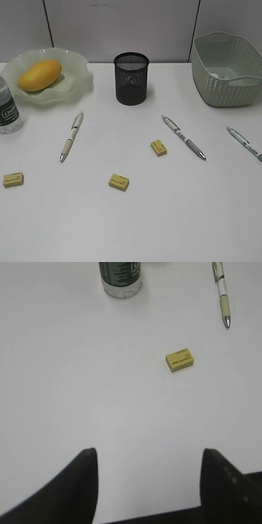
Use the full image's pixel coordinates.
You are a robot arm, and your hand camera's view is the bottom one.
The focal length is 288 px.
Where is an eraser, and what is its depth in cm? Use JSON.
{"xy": [180, 360], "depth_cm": 37.0}
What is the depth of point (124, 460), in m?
0.33
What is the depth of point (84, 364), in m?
0.38
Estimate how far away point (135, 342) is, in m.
0.40
